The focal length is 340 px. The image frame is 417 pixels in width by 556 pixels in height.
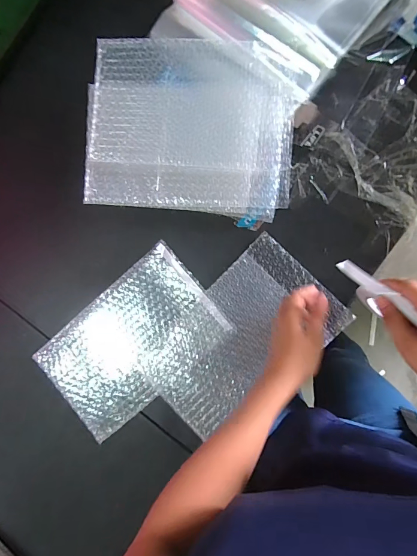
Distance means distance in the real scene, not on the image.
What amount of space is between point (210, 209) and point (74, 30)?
42.4 centimetres

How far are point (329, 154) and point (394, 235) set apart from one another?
15.4 cm

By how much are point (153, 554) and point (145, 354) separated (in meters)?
0.279

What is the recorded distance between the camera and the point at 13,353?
601 mm

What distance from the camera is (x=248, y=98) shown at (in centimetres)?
49.7

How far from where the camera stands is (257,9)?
516 millimetres

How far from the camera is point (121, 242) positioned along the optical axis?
0.686m

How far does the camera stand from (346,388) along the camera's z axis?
1.994 feet

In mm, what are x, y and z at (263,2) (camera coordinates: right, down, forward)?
(85, -421, 518)

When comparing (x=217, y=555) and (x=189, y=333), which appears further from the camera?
(x=189, y=333)

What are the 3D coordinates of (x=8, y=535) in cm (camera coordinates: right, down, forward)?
(-35.3, 45.6, 60.0)

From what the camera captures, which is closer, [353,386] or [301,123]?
[301,123]

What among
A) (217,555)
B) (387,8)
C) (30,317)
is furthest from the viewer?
(30,317)

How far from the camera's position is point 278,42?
0.494m

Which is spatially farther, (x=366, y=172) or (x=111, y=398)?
(x=111, y=398)

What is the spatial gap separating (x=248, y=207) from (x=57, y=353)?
1.292 ft

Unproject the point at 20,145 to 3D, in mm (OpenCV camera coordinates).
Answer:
(-348, -245, 626)

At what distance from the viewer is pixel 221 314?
1.718ft

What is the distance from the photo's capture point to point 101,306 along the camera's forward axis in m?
0.557

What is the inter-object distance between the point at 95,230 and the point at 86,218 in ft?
0.094

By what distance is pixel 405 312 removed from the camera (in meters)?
0.350

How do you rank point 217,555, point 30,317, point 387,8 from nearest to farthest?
point 217,555
point 387,8
point 30,317

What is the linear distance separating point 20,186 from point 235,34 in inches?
17.94
